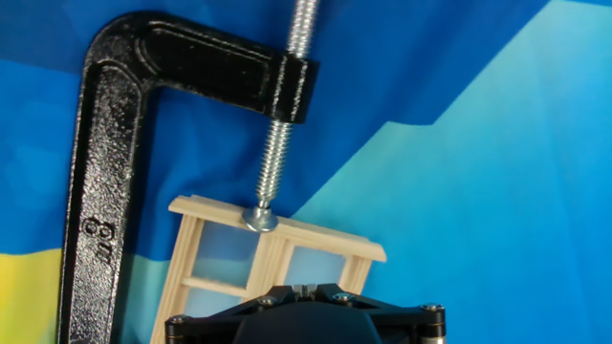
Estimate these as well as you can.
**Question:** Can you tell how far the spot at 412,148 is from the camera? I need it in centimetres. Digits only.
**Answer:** 28.8

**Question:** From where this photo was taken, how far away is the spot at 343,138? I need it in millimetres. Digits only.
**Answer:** 283

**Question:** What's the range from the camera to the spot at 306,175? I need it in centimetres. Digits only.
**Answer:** 29.1

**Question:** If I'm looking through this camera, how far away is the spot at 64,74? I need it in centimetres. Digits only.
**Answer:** 26.2

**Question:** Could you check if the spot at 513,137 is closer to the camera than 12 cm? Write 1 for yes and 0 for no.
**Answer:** 0

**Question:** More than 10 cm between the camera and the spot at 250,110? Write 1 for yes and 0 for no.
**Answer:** 1

